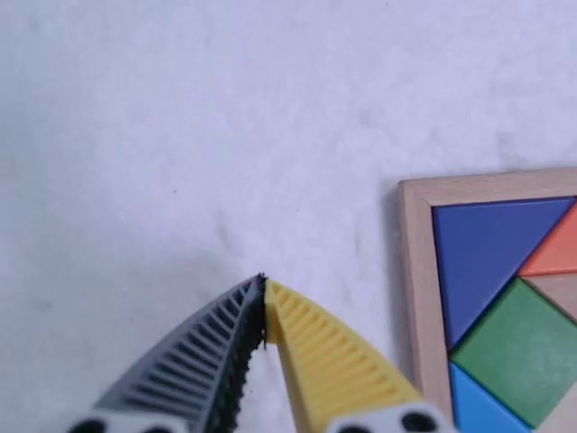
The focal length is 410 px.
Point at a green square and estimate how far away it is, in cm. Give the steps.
Position in the image: (519, 351)
Edge pixels: (482, 316), (568, 387)
Apparent size = √((568 - 482)² + (387 - 316)²) = 112 px
Real size ≈ 3.6 cm
Depth = focal length × real size / apparent size = 410 × 3.6 / 112 = 13.2 cm
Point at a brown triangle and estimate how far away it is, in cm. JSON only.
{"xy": [557, 288], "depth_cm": 13.6}
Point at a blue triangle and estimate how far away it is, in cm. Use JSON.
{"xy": [483, 239], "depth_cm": 13.9}
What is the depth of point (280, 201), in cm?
15.1
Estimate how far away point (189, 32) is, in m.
0.157
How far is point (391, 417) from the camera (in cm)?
7.5
